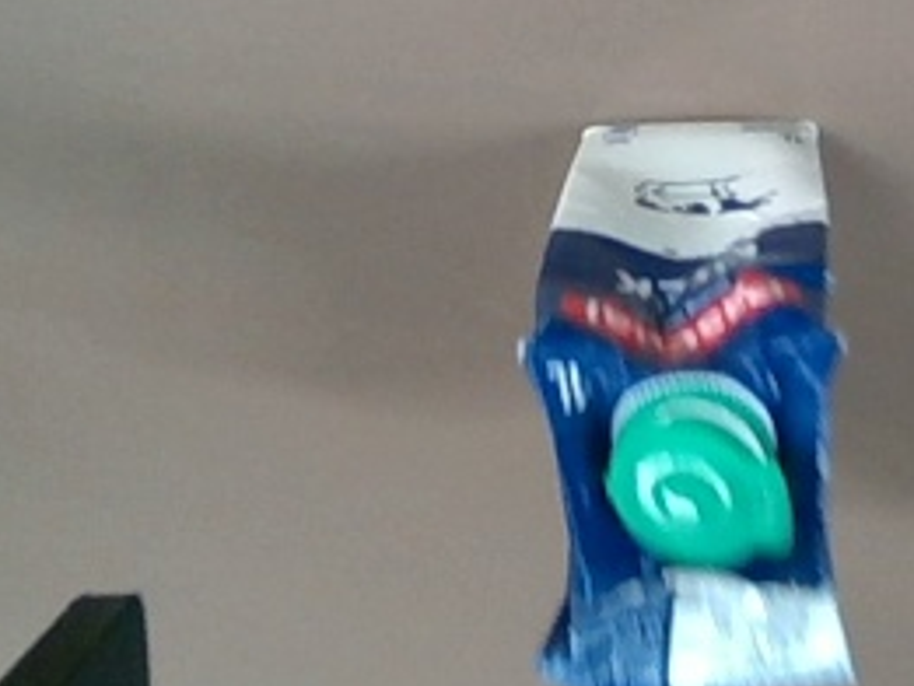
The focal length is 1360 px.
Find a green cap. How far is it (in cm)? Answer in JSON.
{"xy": [698, 491], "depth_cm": 25.1}
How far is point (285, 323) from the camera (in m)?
0.466
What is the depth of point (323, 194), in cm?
45.3
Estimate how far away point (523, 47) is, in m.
0.436
